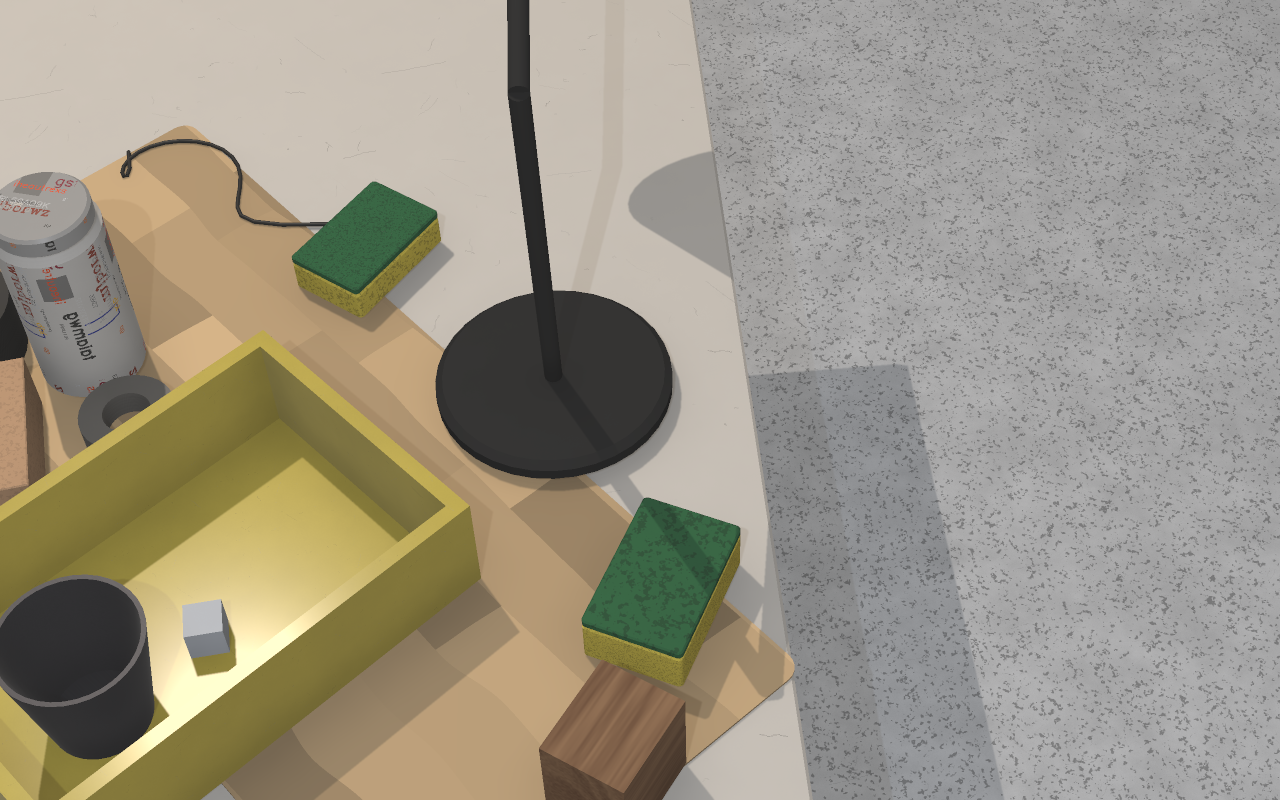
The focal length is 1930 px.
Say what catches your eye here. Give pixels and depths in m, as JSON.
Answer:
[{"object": "jar", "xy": [67, 283], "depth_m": 1.212}, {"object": "cup", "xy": [77, 660], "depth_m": 1.141}]

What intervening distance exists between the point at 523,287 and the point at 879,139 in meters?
1.172

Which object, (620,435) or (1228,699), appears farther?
(1228,699)

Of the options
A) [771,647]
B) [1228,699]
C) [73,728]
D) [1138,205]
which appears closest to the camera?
[73,728]

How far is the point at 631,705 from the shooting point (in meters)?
1.057

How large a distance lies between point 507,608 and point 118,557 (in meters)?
0.249

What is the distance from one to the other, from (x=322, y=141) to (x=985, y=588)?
2.931ft

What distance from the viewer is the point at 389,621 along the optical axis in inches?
45.09

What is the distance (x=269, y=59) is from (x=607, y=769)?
2.389 ft

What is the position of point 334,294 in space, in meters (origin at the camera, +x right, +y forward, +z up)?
(-0.211, 1.335, 0.073)

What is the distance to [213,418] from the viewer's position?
4.035 feet

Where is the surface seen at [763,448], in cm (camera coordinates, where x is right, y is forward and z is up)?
(13.6, 212.2, -5.3)

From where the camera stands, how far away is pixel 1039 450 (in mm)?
2110

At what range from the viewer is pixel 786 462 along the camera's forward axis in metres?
2.109

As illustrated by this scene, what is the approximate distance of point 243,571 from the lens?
1.201m

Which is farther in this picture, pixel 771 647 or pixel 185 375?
pixel 185 375

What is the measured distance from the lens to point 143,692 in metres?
1.098

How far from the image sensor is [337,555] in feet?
3.958
